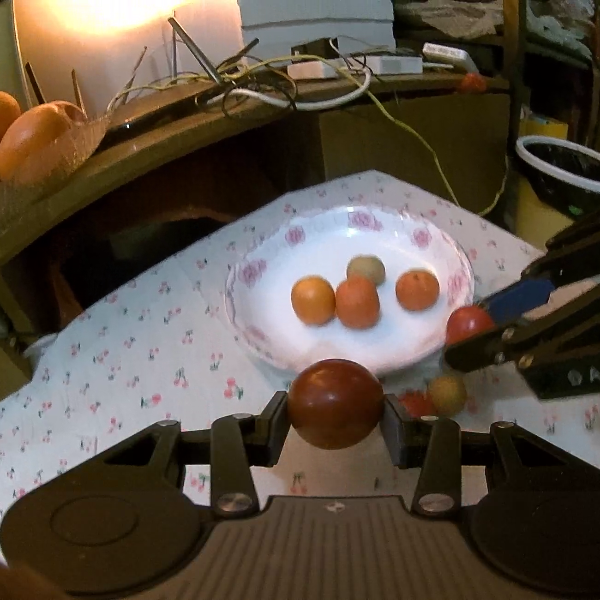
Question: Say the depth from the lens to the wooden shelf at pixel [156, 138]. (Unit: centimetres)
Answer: about 26.6 centimetres

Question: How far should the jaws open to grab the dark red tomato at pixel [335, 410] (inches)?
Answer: about 1.5 inches

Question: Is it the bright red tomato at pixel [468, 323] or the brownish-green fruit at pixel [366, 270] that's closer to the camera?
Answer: the bright red tomato

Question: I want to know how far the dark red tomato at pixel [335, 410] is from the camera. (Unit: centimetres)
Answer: about 12.7 centimetres

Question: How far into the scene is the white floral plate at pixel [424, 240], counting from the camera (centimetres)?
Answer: about 27.6 centimetres

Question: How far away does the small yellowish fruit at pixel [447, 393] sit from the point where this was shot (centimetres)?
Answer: about 18.6 centimetres

